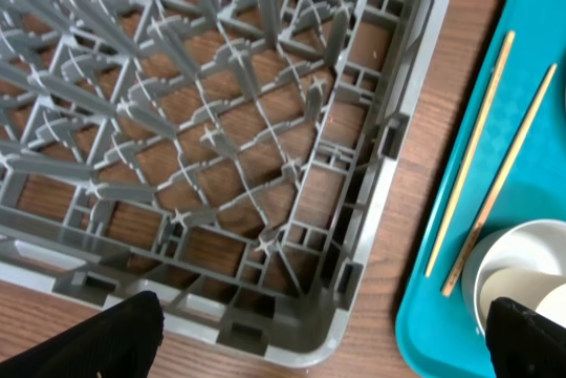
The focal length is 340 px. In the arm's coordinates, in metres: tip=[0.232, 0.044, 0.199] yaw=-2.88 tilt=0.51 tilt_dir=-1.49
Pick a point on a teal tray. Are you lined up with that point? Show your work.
Teal tray: at (557, 188)
Going straight down, the gripper lands at: (301, 241)
Offset right in the picture ≈ 0.242 m
Offset up in the picture ≈ 0.048 m
Picture right, in the arm's axes = (cos(yaw), sin(yaw)) = (cos(-2.88), sin(-2.88)) = (-0.966, -0.259)
Picture up, in the arm's axes = (-sin(yaw), cos(yaw)) = (0.259, -0.966)
Move = offset right × picture right + offset up × picture up = 0.242 × (-0.966, -0.259) + 0.048 × (0.259, -0.966) = (-0.221, -0.109) m
Goal = tip + move = (0.232, 0.044) + (-0.221, -0.109) = (0.011, -0.065) m
Length of the move = √((-0.221)² + (-0.109)²) = 0.246 m
Lined up (within 0.02 m)? 0.246 ≥ 0.02, so no
